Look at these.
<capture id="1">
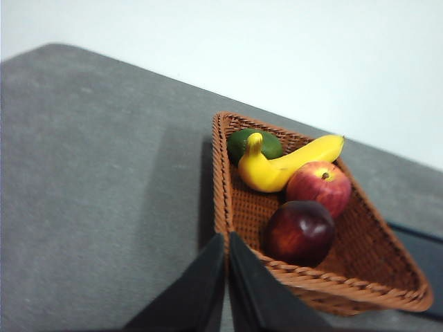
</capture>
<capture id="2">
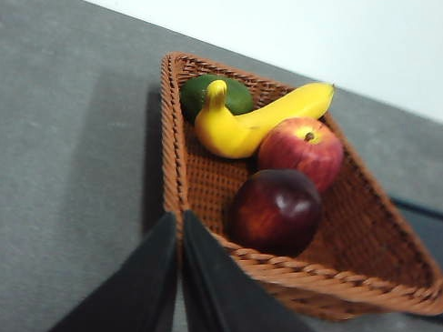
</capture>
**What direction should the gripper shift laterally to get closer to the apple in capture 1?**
right

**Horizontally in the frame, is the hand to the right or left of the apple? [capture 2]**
left

